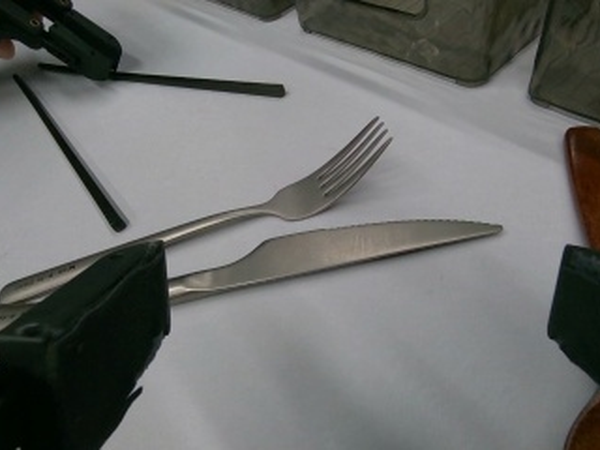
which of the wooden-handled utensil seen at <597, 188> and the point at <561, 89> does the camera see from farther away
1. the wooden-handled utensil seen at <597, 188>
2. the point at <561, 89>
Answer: 2
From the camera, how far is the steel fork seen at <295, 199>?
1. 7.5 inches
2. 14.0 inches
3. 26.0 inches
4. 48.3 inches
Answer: 1
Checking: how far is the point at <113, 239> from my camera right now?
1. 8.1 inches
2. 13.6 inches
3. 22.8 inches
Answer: 1
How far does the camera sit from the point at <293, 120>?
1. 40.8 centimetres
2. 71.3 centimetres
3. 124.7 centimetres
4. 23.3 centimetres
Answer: 4
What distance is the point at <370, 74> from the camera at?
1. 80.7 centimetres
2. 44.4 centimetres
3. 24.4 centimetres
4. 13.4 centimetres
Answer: 3
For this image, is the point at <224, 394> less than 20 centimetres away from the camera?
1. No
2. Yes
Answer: 2
